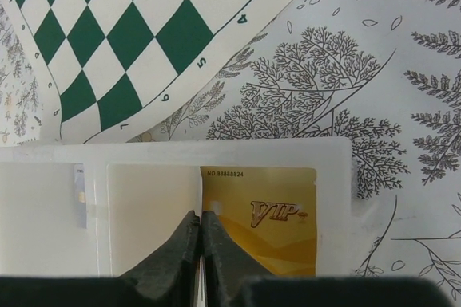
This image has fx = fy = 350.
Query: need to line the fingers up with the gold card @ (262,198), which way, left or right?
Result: right
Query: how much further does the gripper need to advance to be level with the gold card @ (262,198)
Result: approximately 1.3 inches
